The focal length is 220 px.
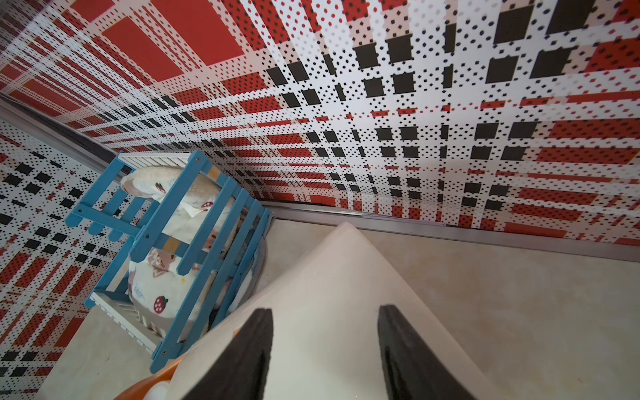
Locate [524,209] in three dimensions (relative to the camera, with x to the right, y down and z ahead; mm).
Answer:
(280, 17, 310)

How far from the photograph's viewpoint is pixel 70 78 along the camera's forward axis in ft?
1.262

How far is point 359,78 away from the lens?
0.788 feet

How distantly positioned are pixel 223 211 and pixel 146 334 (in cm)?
21.7

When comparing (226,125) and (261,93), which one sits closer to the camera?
(261,93)

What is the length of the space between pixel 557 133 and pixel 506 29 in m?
0.120

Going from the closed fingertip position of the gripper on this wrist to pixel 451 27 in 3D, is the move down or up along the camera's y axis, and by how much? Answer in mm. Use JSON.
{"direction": "up", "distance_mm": 175}

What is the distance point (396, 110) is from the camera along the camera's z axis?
0.852 feet

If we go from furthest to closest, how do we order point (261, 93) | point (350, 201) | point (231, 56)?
point (350, 201), point (261, 93), point (231, 56)

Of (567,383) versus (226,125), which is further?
(226,125)

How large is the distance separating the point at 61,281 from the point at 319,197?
2.423 ft

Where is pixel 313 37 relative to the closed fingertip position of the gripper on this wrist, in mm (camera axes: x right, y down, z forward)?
(-9, -194, 121)

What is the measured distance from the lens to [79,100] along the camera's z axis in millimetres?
445

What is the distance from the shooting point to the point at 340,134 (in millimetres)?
324

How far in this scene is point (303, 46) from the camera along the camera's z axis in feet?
0.746

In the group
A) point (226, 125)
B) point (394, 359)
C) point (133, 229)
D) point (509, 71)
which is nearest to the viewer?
point (394, 359)

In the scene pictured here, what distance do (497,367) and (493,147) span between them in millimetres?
243

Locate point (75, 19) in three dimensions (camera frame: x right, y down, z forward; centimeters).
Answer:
(-30.2, -20.1, 27.3)

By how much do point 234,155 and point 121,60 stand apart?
8.35 inches

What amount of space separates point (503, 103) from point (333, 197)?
32.2cm

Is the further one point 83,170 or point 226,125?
point 83,170

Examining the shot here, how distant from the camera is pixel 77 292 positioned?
632 millimetres

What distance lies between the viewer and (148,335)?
0.363 m

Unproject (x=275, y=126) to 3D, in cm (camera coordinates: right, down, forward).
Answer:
(-7.4, -10.3, 35.3)

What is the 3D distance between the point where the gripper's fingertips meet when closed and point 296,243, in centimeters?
37.4

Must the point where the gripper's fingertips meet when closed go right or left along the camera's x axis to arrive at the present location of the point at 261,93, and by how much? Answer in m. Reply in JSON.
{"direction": "left", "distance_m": 0.082}

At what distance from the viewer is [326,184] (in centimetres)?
46.0
